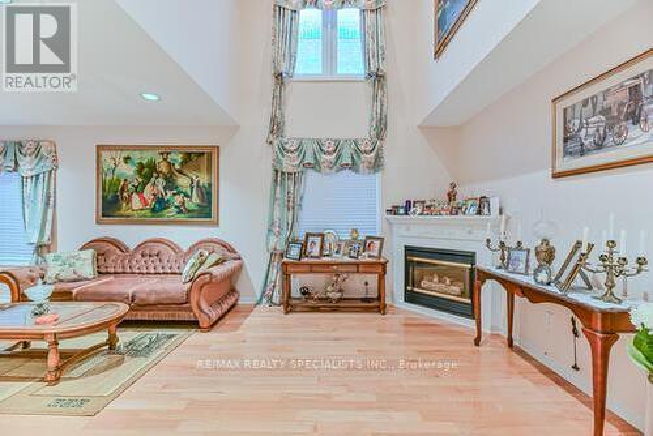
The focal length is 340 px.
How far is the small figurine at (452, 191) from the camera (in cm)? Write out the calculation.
Endpoints: (453, 181), (450, 204)
True span ≈ 32.5 cm
Apparent span = √((453 − 450)² + (204 − 181)²) = 23 px
Depth = focal length × true span / apparent span = 340 × 32.5 / 23 = 480.4 cm
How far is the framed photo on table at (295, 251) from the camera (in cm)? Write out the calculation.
Endpoints: (294, 239), (294, 259)
True span ≈ 27.2 cm
Apparent span = 259 − 239 = 20 px
Depth = focal length × true span / apparent span = 340 × 27.2 / 20 = 462.4 cm
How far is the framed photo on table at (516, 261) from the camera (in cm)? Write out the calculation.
Endpoints: (518, 248), (518, 274)
True span ≈ 22.9 cm
Apparent span = 274 − 248 = 26 px
Depth = focal length × true span / apparent span = 340 × 22.9 / 26 = 299.5 cm
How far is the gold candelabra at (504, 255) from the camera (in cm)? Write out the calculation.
Endpoints: (486, 247), (523, 247)
True span ≈ 35.4 cm
Apparent span = 523 − 486 = 37 px
Depth = focal length × true span / apparent span = 340 × 35.4 / 37 = 325.3 cm
